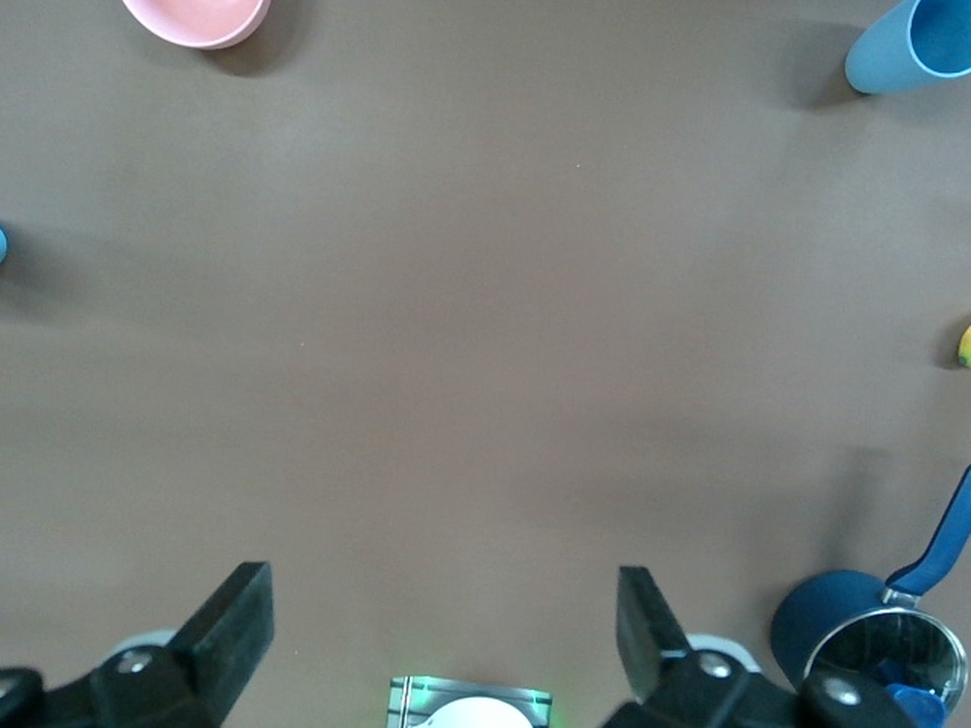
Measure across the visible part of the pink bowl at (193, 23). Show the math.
True size ~ 9.7 cm
Edge pixels: (143, 24), (258, 24)
Apparent size = 258 - 143 = 115 px
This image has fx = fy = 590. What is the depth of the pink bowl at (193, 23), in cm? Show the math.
Distance = focal length * true size / apparent size = 590 * 9.7 / 115 = 49.8 cm
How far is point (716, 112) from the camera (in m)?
0.57
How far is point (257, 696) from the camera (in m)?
0.72
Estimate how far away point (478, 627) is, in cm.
69.5
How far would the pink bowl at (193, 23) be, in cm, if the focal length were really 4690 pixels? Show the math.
Distance = focal length * true size / apparent size = 4690 * 9.7 / 115 = 395.6 cm
